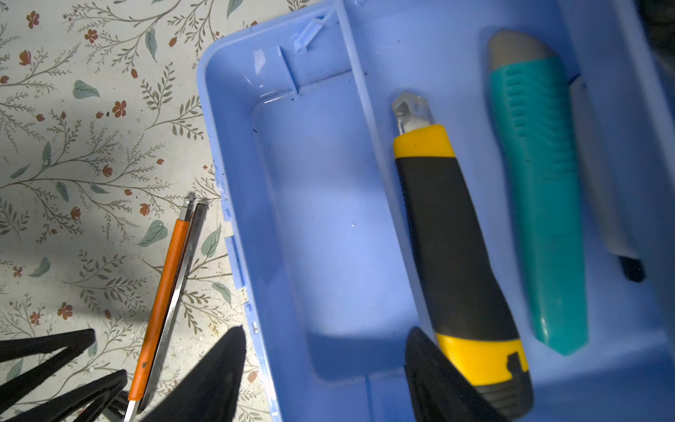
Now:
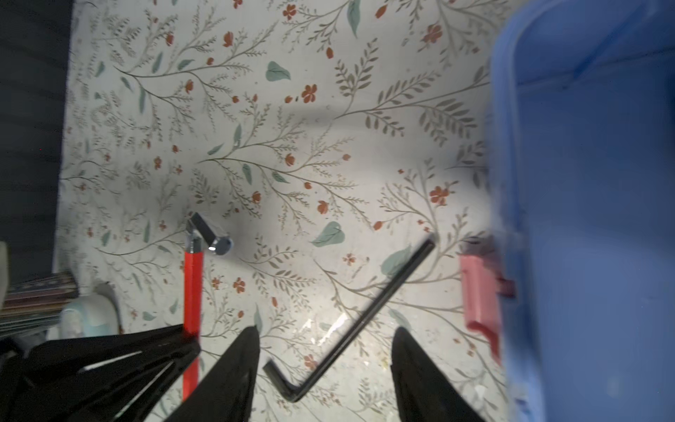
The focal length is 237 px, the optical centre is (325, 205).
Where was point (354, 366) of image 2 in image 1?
[191, 346]
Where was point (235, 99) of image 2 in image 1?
[40, 118]
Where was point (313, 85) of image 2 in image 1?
[123, 101]
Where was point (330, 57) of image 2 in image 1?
[135, 77]
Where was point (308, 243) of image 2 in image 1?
[135, 246]
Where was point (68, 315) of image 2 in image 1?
out of view
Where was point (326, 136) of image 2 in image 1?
[139, 145]
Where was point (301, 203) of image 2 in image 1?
[123, 209]
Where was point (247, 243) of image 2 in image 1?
[70, 262]
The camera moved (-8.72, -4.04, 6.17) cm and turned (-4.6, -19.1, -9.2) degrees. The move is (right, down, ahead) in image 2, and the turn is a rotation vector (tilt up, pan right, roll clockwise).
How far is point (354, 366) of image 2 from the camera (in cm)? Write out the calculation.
Same point in image 1: (191, 346)
Lens distortion: small, but non-square pixels can throw off triangulation
Depth ≈ 20.6 cm
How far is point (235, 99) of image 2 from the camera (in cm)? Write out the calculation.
Same point in image 1: (40, 118)
Lens distortion: small
With the camera's turn undone = (40, 118) rotated by (4.6, 19.1, 9.2) degrees = (189, 91)
Shift in x = 189 - 235 = -46 px
Pixels from centre = 189 - 325 = -136 px
Depth = (focal length * move right - pixels from centre * move ahead) / shift = (237 * (-8.72) - (-136) * 6.17) / (-46) = (-2066.64 - (-839.12)) / (-46) = -1227.52 / (-46) = 26.7 cm
